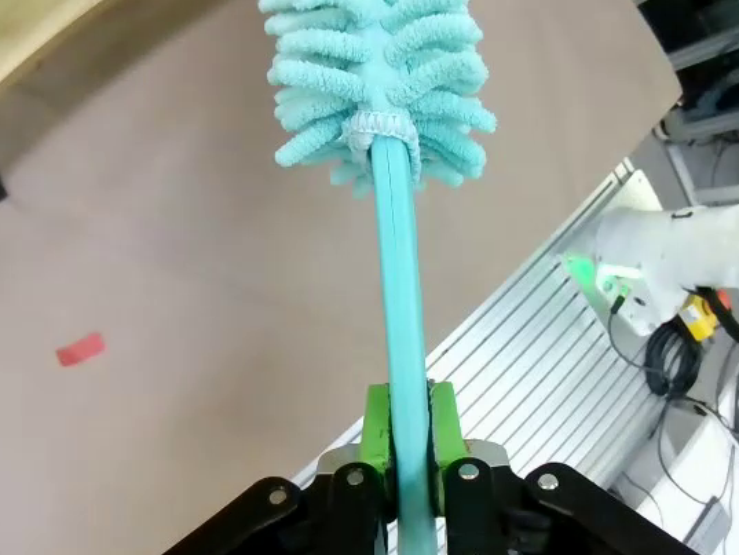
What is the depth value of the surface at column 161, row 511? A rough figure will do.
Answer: Roughly 43 cm
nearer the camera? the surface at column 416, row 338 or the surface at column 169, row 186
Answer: The surface at column 416, row 338
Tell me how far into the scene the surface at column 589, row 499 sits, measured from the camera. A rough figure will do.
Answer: Roughly 9 cm
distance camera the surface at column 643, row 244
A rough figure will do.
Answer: Roughly 65 cm
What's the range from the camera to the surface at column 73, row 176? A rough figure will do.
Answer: Roughly 40 cm
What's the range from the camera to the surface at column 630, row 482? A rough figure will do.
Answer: Roughly 78 cm
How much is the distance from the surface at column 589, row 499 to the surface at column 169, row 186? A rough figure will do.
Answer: Roughly 43 cm
